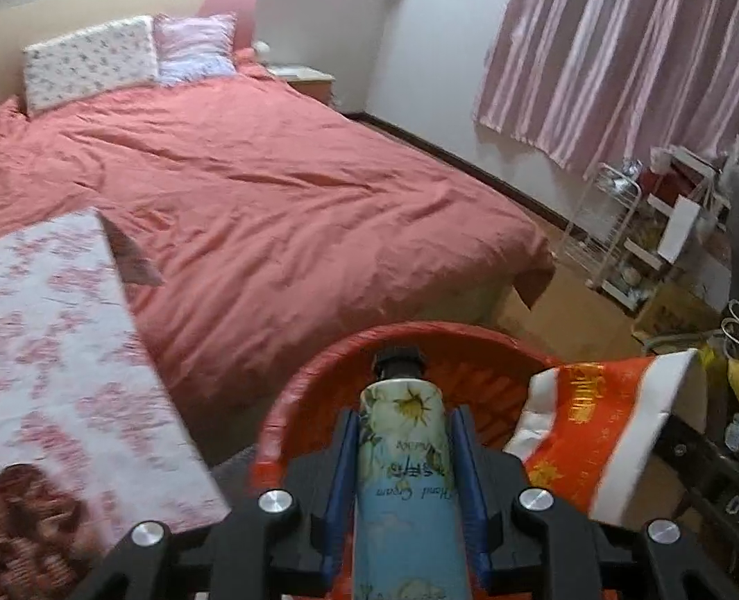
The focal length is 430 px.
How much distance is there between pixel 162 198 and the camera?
0.906 metres

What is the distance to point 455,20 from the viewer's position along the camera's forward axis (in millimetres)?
2301

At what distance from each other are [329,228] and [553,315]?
112.5cm

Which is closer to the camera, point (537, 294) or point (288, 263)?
point (288, 263)

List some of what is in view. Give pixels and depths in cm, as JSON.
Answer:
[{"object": "bin", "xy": [327, 380], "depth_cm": 29.5}]

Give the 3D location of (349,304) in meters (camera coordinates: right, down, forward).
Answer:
(-0.035, 0.007, 0.734)

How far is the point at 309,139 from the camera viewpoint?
132.3 centimetres

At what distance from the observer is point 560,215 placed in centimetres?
230.4

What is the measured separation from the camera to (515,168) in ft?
7.966

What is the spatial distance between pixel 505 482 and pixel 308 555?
0.043 m

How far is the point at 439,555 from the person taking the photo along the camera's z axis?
0.281ft

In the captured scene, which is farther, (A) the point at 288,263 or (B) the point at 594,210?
(B) the point at 594,210

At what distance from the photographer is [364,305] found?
75.1 centimetres

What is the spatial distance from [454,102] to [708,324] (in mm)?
2026

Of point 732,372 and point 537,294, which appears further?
point 537,294

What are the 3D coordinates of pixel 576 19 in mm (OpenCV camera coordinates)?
(1071, -1553, 1747)

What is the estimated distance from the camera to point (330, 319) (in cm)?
70.6

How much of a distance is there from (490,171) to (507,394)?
97.63 inches
